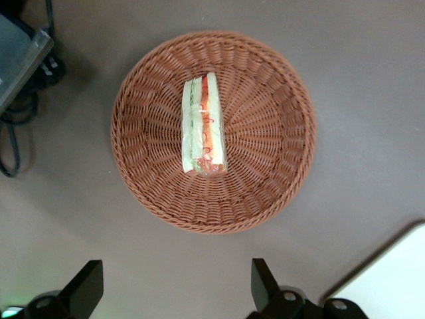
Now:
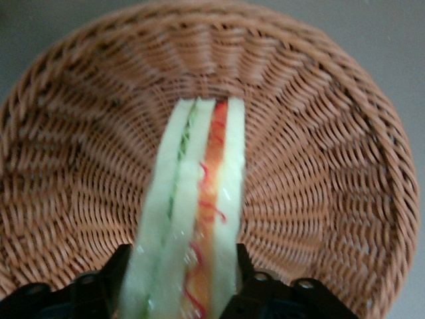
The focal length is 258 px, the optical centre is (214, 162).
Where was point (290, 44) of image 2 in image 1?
[224, 42]
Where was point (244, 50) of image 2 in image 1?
[206, 50]
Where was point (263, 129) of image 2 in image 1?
[230, 84]
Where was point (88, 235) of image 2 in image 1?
[161, 164]
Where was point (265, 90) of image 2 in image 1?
[225, 64]
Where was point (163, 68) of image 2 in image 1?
[173, 69]
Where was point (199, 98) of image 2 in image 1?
[194, 78]
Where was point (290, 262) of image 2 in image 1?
[266, 150]
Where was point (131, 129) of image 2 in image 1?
[167, 103]
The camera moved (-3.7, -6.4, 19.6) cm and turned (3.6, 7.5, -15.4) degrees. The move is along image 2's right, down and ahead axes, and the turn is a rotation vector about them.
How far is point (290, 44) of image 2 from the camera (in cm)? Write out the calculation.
Same point in image 1: (224, 42)
Lens distortion: small
Without the rotation = (224, 42) rotated by (-3.6, -7.5, 15.4) degrees = (219, 64)
Shift in x = 219 - 290 = -71 px
Pixels from centre = 219 - 214 = 5 px
Depth = (focal length * move right - pixels from centre * move ahead) / shift = (258 * (-3.7) - 5 * 19.6) / (-71) = (-954.6 - 98) / (-71) = -1052.6 / (-71) = 14.8 cm
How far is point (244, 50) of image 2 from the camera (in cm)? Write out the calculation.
Same point in image 1: (206, 50)
Lens distortion: small
Without the rotation = (206, 50) rotated by (-3.6, -7.5, 15.4) degrees = (200, 65)
Shift in x = 200 - 244 = -44 px
Pixels from centre = 200 - 214 = -14 px
Depth = (focal length * move right - pixels from centre * move ahead) / shift = (258 * (-3.7) - (-14) * 19.6) / (-44) = (-954.6 - (-274.4)) / (-44) = -680.2 / (-44) = 15.5 cm
